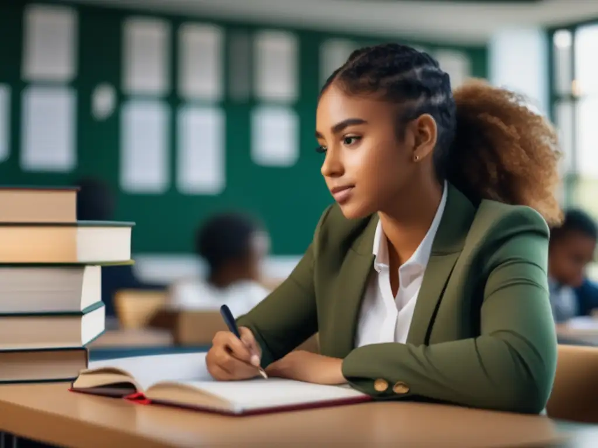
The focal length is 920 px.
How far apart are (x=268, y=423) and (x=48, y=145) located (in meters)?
8.11

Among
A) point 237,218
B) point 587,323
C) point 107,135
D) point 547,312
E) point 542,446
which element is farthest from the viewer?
point 107,135

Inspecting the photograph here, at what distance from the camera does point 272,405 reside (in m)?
1.08

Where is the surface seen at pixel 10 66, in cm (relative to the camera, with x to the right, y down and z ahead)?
(-269, -148, 863)

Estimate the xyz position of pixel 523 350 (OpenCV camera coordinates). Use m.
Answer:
(0.29, 0.16, 1.20)

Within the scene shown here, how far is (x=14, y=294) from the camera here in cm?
134

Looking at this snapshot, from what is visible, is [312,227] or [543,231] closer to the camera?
[543,231]

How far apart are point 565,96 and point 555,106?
0.20 meters

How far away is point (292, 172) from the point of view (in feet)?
32.0

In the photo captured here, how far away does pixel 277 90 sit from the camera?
9.72 metres

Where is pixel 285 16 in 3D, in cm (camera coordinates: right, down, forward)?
(-14, -216, 960)

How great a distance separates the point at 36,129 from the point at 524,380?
804 centimetres

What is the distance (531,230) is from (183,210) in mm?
7963

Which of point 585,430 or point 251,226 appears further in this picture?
point 251,226

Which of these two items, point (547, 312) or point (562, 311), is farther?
point (562, 311)

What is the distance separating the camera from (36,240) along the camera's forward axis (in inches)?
53.7

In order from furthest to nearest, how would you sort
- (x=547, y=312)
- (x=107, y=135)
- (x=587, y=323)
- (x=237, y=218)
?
(x=107, y=135) → (x=237, y=218) → (x=587, y=323) → (x=547, y=312)

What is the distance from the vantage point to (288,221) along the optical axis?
379 inches

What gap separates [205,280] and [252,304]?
2.48 feet

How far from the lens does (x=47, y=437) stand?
1.10 m

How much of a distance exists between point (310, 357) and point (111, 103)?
7977mm

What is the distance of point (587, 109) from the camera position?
9.73 m

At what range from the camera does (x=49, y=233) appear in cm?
136
